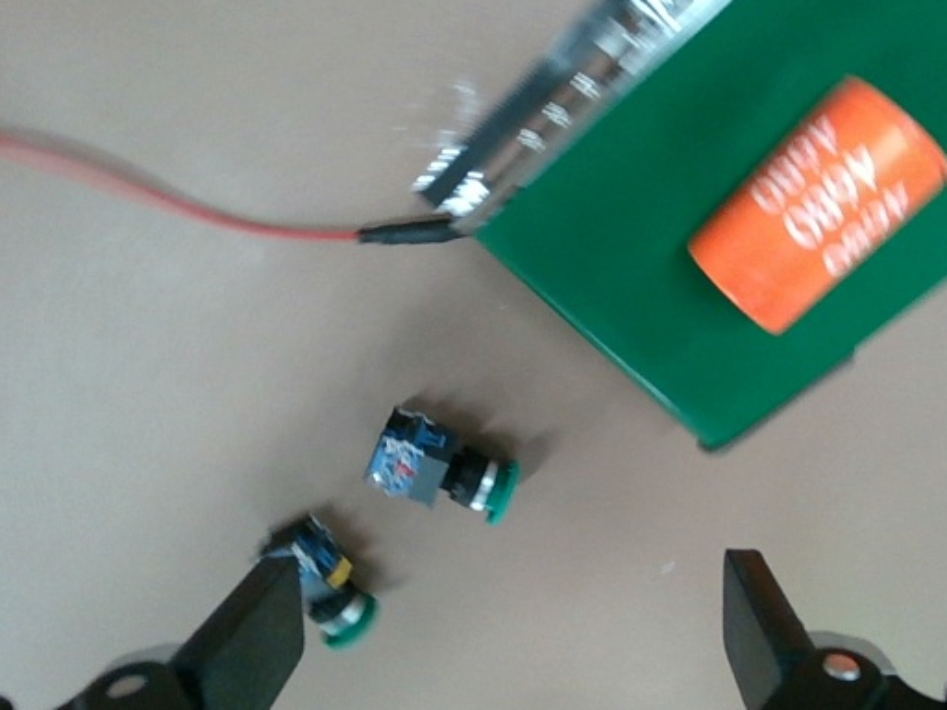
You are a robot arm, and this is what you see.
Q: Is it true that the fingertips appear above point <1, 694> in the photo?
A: Yes.
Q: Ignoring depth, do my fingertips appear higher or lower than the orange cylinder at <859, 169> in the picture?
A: Lower.
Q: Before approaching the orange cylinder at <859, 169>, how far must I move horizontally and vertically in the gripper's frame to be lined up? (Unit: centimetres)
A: Right by 11.0 centimetres, up by 9.9 centimetres.
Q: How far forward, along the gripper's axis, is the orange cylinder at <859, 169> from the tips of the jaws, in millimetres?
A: Approximately 85 millimetres.
